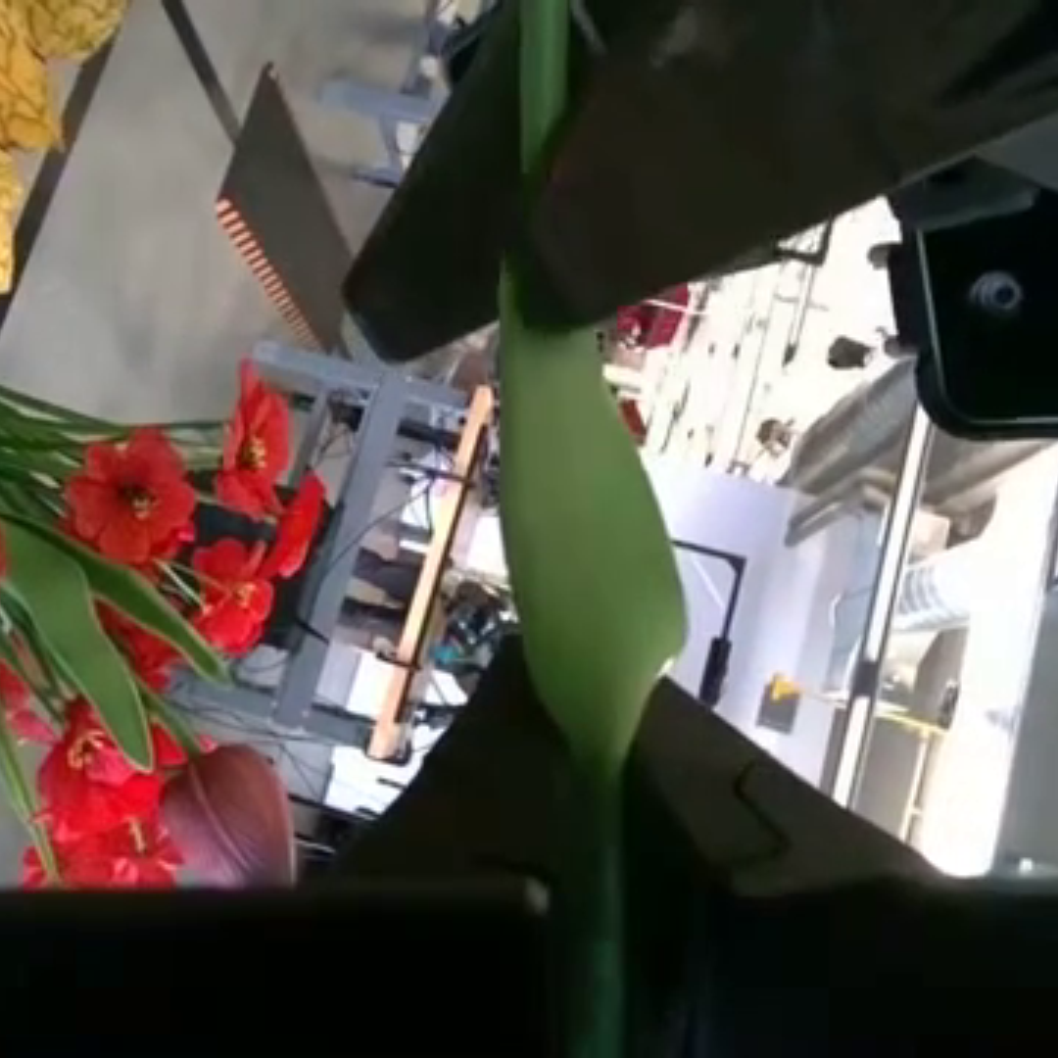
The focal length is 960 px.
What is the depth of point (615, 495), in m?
0.098
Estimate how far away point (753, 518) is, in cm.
411.9
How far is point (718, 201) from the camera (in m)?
0.097
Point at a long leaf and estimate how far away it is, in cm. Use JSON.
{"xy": [45, 583], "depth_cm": 25.5}
